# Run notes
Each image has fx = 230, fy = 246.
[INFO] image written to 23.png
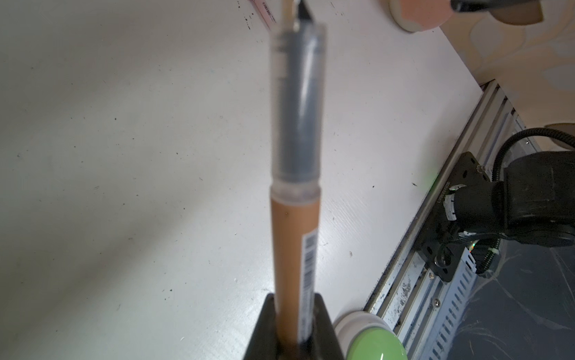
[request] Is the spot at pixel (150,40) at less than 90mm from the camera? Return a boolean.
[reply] false
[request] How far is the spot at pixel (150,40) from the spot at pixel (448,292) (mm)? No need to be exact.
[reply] ~454mm
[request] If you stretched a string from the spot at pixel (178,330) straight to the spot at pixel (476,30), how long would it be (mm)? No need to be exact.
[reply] ~655mm
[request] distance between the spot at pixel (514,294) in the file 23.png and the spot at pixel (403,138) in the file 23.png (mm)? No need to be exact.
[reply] ~298mm
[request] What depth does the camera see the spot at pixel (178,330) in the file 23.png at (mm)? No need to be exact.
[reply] ~198mm
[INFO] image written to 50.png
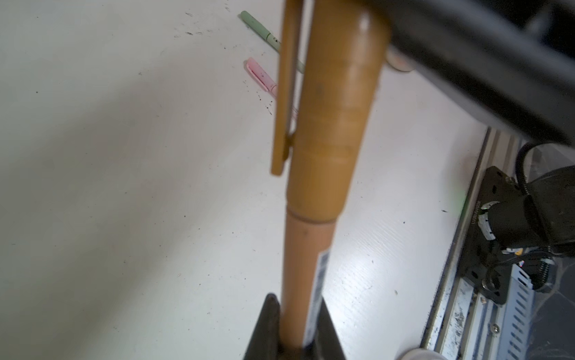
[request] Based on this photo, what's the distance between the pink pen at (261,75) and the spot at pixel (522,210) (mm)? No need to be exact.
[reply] ~391mm
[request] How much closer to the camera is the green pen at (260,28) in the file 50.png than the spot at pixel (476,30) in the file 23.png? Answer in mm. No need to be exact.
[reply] 68mm
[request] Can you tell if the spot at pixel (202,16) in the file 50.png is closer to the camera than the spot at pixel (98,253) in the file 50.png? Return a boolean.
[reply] false
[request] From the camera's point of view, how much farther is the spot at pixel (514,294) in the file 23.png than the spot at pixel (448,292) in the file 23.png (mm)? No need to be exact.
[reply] ~49mm
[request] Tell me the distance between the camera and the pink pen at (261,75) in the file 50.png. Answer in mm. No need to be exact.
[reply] ~347mm
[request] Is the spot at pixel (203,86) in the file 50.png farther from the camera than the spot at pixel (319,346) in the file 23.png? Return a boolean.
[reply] true
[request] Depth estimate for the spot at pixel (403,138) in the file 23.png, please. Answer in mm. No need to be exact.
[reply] ~333mm
